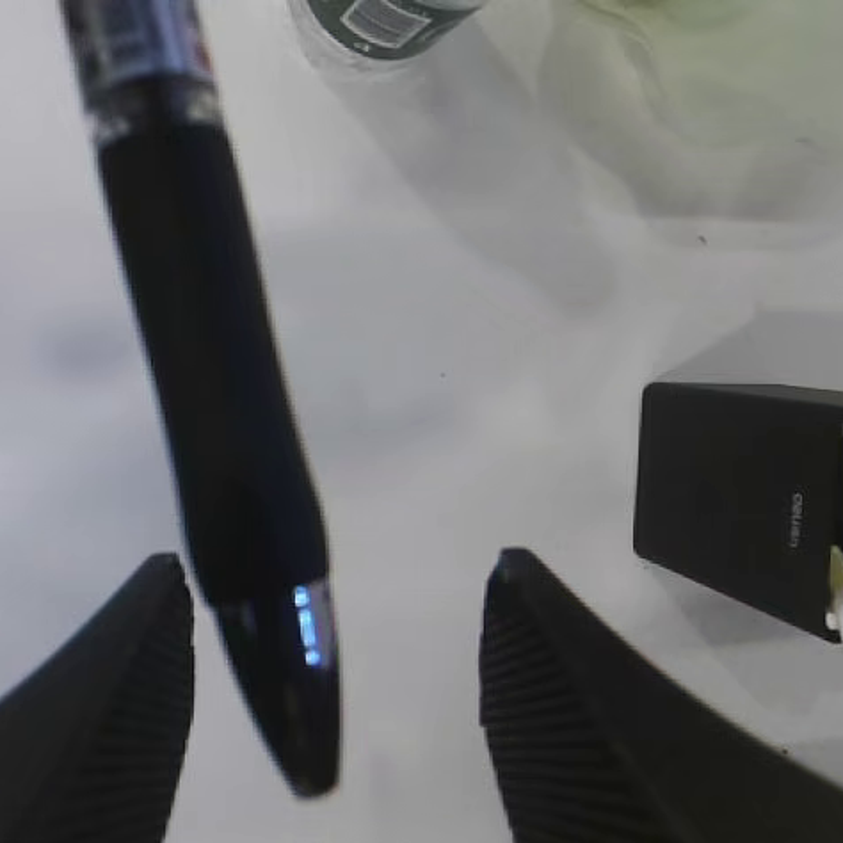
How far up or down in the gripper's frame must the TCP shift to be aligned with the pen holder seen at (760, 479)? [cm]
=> 8.0 down
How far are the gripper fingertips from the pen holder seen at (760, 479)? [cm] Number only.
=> 23.4
